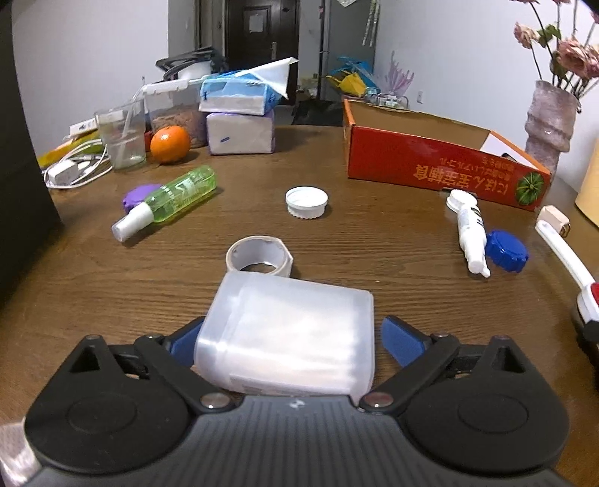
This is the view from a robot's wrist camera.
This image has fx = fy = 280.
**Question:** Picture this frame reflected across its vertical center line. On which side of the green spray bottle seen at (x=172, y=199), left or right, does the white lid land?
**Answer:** Left

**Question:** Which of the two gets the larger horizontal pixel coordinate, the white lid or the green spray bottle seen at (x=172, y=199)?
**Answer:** The white lid

